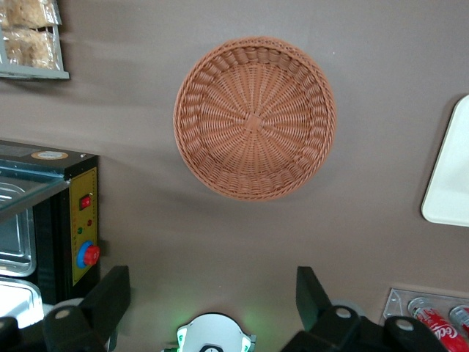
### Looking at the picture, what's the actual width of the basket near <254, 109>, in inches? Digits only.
11.4

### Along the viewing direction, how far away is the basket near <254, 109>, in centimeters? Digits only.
54.6

